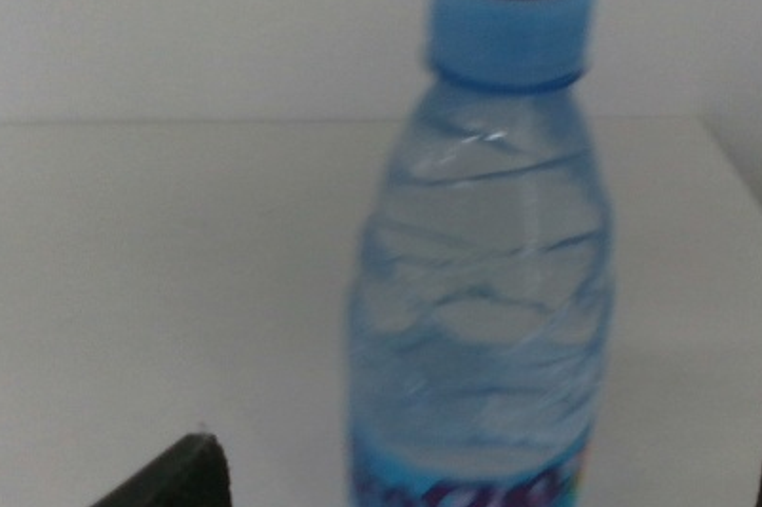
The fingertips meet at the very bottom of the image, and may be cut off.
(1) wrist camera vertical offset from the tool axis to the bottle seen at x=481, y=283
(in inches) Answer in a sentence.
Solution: In the gripper frame, the vertical correction needed to align with the bottle seen at x=481, y=283 is 0.2 inches up.
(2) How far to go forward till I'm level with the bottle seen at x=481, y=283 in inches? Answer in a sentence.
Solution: Only counting the approach direction, the bottle seen at x=481, y=283 is forward of the fingertip plane by 2.7 inches.
